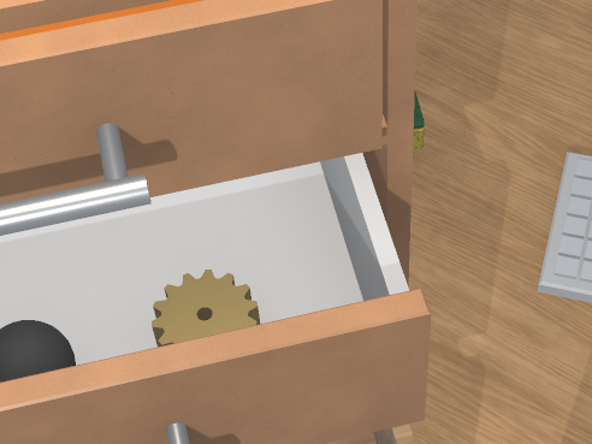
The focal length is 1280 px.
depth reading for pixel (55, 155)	46.4 cm
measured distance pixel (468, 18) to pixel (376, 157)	59.6 cm
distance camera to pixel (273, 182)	62.3 cm
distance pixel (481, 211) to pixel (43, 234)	46.7 cm
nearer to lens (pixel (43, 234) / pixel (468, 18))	pixel (43, 234)
